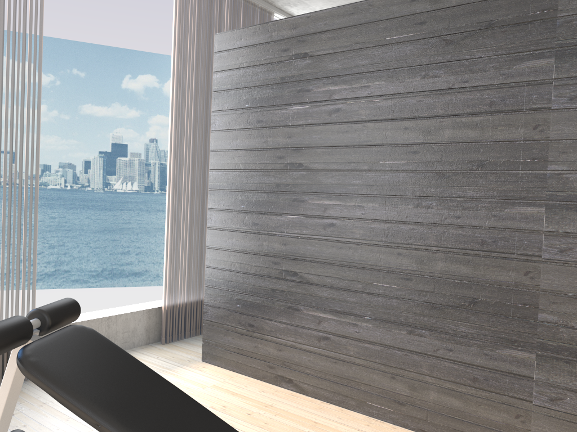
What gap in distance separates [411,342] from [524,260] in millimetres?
664

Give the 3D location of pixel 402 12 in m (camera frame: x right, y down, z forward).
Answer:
(0.56, -1.00, 2.46)

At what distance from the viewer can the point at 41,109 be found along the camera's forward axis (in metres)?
28.8

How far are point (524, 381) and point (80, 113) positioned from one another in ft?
103

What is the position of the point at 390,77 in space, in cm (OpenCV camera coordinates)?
(51, -69, 249)

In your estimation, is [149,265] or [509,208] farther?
[149,265]

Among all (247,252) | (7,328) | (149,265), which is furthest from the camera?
(149,265)

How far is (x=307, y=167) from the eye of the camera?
2790 mm

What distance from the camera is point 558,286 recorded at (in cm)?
205

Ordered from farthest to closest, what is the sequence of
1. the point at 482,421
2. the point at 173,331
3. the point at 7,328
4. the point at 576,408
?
the point at 173,331, the point at 482,421, the point at 576,408, the point at 7,328

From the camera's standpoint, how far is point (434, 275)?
2.36 meters

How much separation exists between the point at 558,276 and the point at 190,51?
9.31ft

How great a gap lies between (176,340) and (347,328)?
5.26ft

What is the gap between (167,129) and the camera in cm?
3171

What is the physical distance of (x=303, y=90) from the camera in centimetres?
281

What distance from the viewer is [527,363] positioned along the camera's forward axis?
212 cm

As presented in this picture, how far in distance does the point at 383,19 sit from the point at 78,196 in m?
30.3

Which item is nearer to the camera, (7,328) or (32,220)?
(7,328)

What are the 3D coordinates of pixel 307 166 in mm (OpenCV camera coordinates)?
(106, -279, 2793)

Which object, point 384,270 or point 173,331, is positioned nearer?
point 384,270

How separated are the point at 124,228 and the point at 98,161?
4328mm

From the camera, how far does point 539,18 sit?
2.09 m

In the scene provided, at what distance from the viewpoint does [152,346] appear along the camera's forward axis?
3564mm
